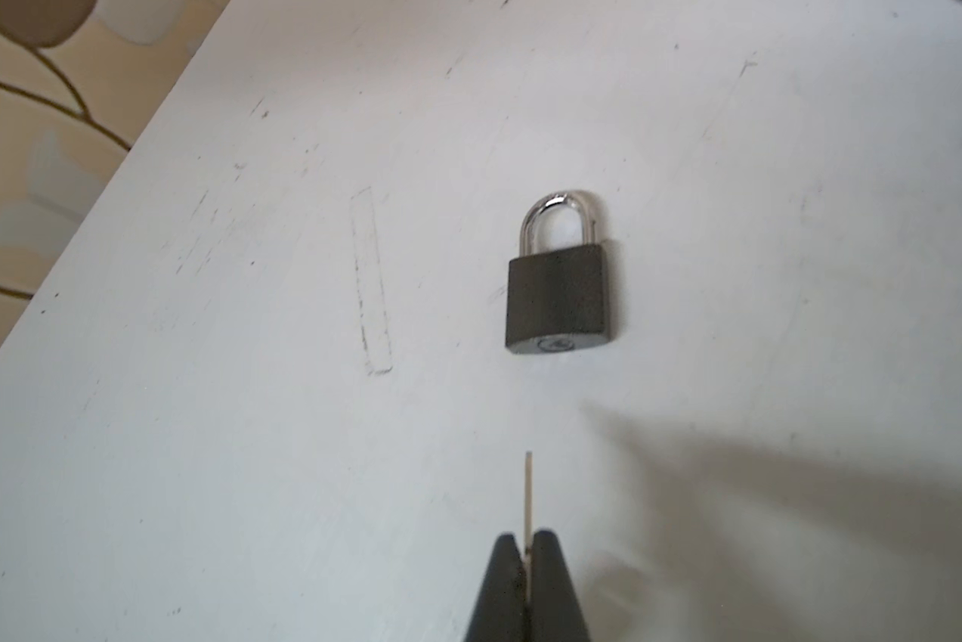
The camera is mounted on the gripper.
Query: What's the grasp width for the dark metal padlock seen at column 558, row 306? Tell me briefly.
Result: Somewhere near 1.2 inches.
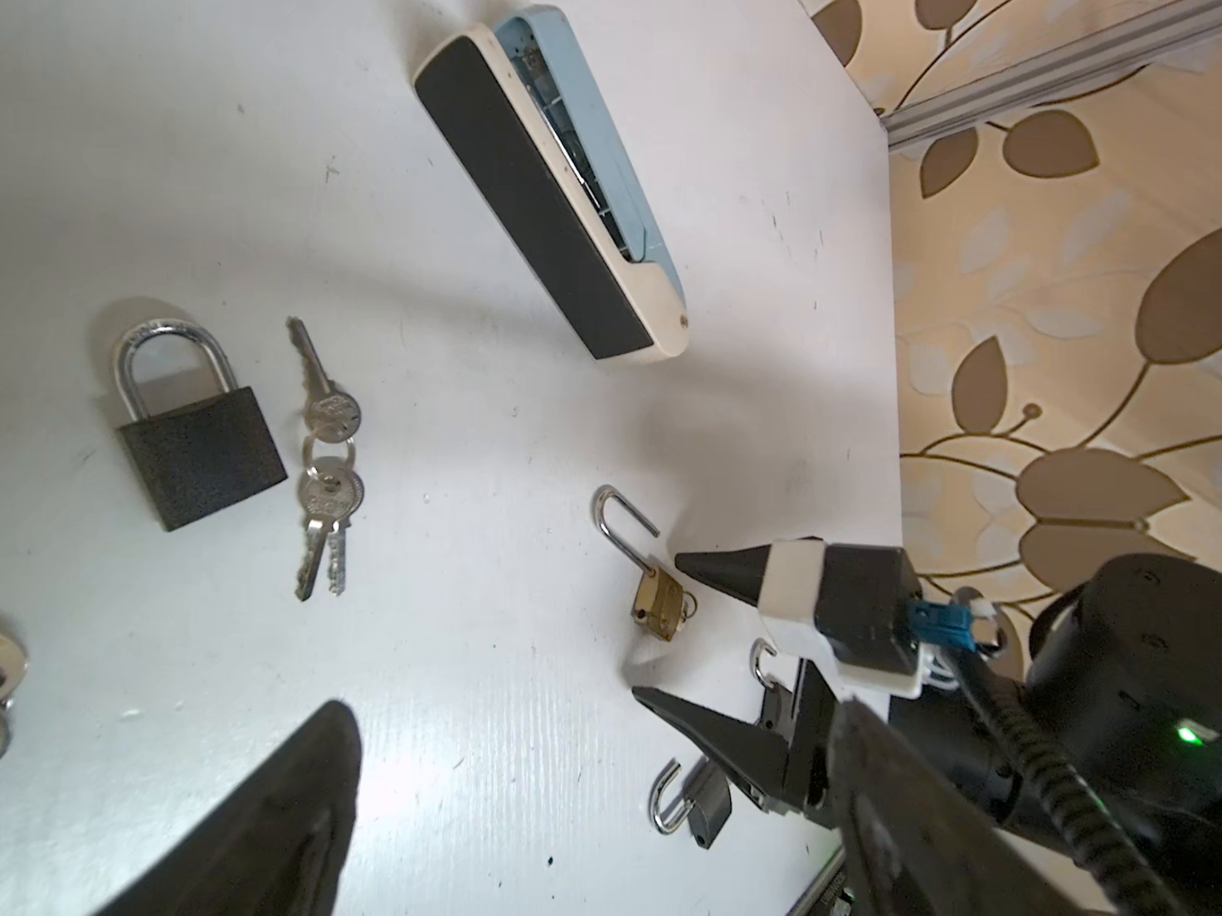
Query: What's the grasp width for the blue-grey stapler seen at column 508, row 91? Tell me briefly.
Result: Somewhere near 2.6 inches.
